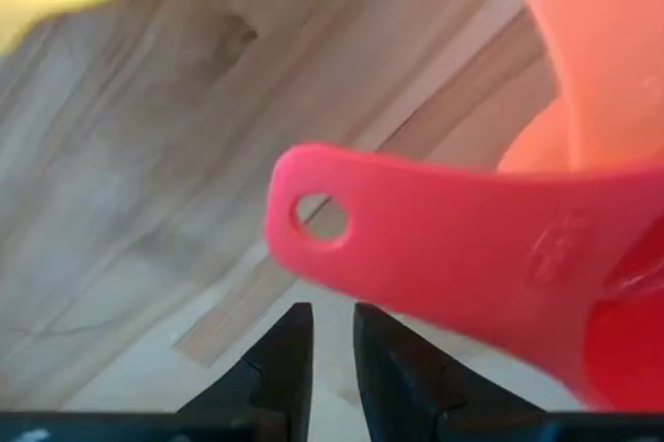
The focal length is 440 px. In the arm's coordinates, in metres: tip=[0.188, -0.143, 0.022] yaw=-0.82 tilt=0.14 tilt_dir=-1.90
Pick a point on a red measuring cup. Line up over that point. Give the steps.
Red measuring cup: pixel (618, 244)
Going straight down, the gripper lands at: (321, 255)
Gap right in the picture ≈ 0.051 m
Gap up in the picture ≈ 0.029 m
Picture right, in the arm's axes = (cos(yaw), sin(yaw)) = (cos(-0.82), sin(-0.82)) = (0.682, -0.731)
Picture up, in the arm's axes = (-sin(yaw), cos(yaw)) = (0.731, 0.682)
Move = gap right · picture right + gap up · picture up = 0.051 · (0.682, -0.731) + 0.029 · (0.731, 0.682) = (0.056, -0.018) m
New position = tip + move = (0.188, -0.143) + (0.056, -0.018) = (0.244, -0.161) m
Distance to move = √(0.056² + (-0.018)²) = 0.059 m
Already lined up (within 0.02 m)? 0.059 ≥ 0.02, so no
